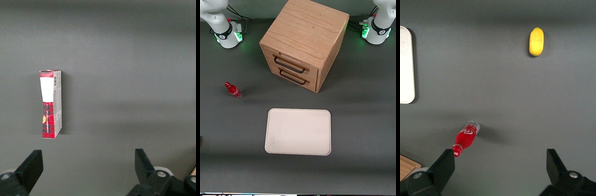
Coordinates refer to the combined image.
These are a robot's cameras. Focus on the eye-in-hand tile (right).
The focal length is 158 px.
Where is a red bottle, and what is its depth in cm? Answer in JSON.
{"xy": [466, 136], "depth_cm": 48.0}
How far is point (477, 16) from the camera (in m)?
0.53
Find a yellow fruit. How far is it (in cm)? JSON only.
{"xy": [536, 41], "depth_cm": 49.8}
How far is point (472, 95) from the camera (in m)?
0.58
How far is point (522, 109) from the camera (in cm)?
59.0
